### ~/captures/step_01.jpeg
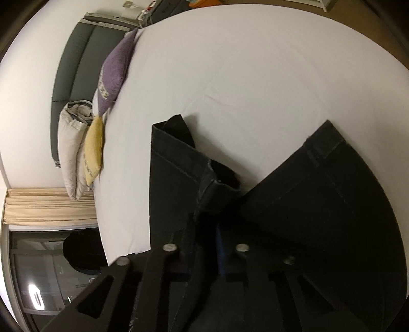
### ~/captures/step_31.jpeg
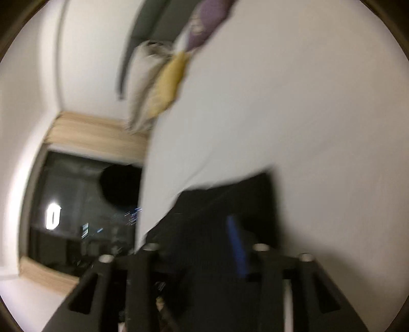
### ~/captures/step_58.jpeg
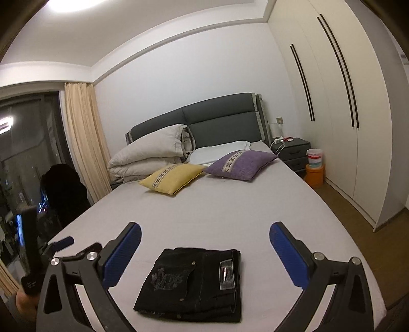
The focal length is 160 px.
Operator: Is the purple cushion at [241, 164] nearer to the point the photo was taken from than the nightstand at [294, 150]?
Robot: Yes.
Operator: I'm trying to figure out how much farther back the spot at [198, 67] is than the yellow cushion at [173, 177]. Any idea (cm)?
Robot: Approximately 82.3 centimeters.
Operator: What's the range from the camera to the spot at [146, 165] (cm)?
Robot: Approximately 168.4 centimeters.
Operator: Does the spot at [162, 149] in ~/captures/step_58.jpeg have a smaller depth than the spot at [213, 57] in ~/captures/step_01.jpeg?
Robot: No.
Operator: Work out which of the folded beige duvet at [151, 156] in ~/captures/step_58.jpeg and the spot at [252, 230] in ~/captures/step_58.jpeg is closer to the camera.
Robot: The spot at [252, 230] in ~/captures/step_58.jpeg.
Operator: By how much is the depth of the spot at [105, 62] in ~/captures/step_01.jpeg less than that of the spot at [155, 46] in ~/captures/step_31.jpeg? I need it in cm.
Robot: 77.0 centimeters.
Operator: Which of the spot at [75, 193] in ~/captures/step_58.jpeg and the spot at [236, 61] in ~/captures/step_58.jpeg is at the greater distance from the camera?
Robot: The spot at [236, 61] in ~/captures/step_58.jpeg.
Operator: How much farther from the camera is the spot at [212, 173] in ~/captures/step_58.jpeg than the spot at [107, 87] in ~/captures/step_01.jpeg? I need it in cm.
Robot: 61.3 centimeters.
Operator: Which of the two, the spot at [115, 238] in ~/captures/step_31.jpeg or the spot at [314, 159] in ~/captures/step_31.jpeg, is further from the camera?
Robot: The spot at [115, 238] in ~/captures/step_31.jpeg.
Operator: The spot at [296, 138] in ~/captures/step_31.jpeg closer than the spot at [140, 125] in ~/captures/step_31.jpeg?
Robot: Yes.
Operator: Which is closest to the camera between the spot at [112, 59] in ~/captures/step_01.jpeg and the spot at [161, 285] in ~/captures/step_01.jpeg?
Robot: The spot at [161, 285] in ~/captures/step_01.jpeg.
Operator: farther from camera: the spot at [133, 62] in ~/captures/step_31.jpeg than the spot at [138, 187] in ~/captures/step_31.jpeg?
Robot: No.
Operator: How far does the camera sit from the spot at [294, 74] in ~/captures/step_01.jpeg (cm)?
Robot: Approximately 8.0 centimeters.
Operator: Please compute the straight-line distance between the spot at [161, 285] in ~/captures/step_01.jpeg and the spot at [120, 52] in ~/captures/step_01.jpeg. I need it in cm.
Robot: Approximately 87.8 centimeters.
